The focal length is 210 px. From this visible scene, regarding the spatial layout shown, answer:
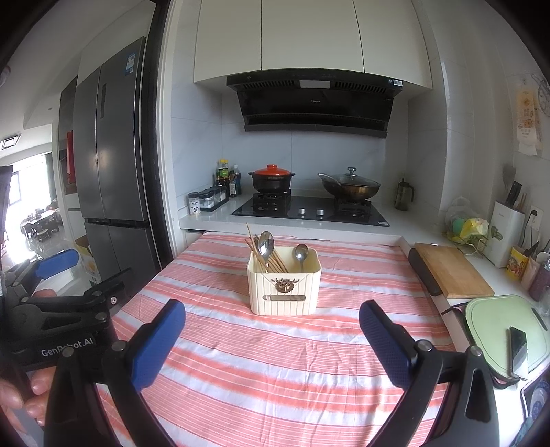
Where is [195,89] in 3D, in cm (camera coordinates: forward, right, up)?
(89.6, -41.4, 81.3)

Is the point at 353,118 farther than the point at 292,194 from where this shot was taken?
No

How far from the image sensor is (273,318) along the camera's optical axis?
0.475 m

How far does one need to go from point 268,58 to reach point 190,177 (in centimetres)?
74.5

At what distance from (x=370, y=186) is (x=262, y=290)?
0.768 meters

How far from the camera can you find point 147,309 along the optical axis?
47.3 centimetres

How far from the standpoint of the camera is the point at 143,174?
841 mm

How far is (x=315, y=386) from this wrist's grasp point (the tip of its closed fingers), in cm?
30.2

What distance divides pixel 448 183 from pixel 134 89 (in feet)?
5.123

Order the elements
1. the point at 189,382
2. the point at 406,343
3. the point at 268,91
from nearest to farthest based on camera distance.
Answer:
1. the point at 406,343
2. the point at 189,382
3. the point at 268,91

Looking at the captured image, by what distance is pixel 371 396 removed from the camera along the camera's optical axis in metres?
0.266

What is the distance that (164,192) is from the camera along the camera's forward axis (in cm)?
85.7

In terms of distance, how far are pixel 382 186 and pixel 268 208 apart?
0.772 m

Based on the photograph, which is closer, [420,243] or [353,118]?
[420,243]

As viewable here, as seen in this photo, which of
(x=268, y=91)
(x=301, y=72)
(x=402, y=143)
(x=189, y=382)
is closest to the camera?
(x=189, y=382)

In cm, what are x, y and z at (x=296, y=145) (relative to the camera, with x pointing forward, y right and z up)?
(125.5, 16.3, 59.0)

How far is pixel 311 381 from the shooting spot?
1.042ft

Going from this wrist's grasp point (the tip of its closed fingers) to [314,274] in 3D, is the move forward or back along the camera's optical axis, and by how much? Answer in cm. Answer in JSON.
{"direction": "forward", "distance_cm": 30.4}

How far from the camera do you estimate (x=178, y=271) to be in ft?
2.124

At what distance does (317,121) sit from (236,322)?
1.138 metres

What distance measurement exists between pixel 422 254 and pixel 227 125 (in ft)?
4.456

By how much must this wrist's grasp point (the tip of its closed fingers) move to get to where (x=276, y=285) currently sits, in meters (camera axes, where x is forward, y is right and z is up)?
(0.316, 0.011, -0.067)

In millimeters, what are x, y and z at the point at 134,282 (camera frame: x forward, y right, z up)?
(132, -103, -34)

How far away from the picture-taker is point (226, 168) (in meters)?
1.286

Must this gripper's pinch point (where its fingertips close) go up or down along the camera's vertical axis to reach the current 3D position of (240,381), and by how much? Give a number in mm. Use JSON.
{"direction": "down", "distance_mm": 227}

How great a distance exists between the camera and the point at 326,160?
125.1 centimetres
